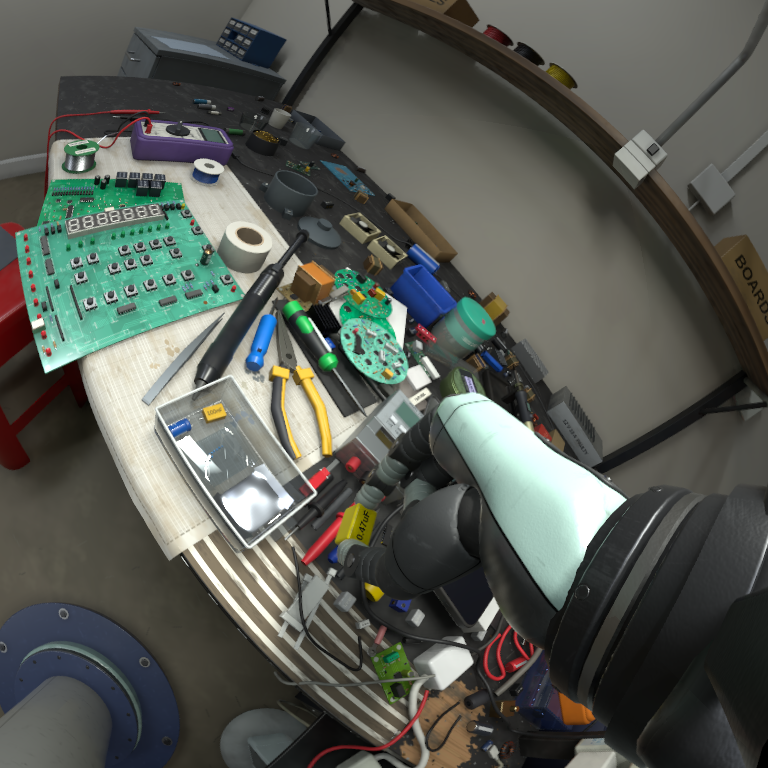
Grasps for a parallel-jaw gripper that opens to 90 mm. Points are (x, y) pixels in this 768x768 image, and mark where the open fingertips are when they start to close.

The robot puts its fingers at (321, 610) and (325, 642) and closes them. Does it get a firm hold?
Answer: No

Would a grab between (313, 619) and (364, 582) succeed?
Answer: No

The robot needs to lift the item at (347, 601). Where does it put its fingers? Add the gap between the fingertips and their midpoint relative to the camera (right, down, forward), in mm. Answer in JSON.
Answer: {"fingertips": [[327, 588], [355, 615]], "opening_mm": 34, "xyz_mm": [-34, 176, 237]}

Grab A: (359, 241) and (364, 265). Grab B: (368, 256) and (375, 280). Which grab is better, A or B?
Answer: B

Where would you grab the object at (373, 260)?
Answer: [[362, 252], [370, 279]]

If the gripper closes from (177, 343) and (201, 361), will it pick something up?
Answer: Yes

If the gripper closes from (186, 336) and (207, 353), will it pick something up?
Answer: Yes

